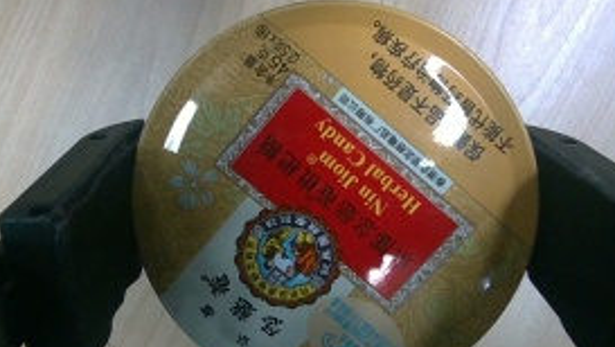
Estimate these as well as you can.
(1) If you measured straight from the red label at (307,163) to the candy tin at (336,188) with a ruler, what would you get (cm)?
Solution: around 0.6 cm
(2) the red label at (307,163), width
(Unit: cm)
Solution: around 1.4 cm
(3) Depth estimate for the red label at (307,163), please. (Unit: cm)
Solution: around 8.0 cm
